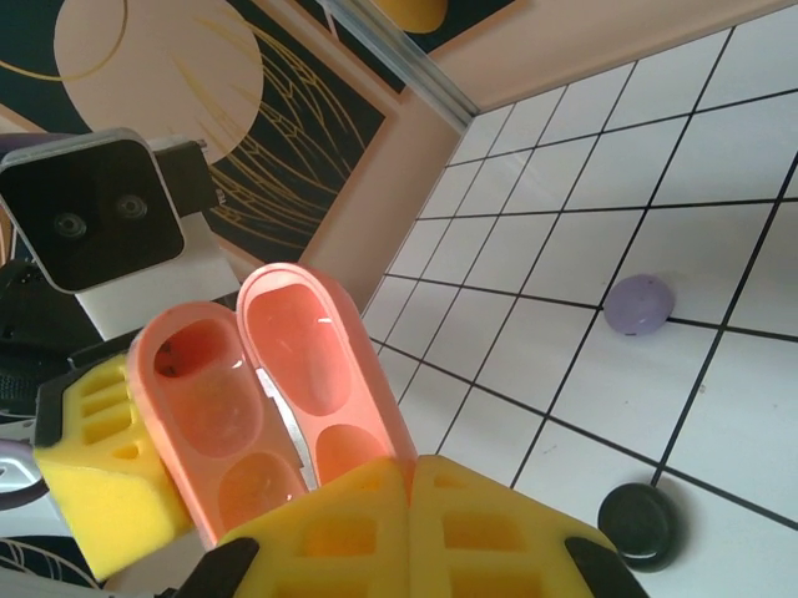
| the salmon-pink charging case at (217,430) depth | 11cm |
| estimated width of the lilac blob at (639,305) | 5cm |
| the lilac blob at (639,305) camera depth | 36cm |
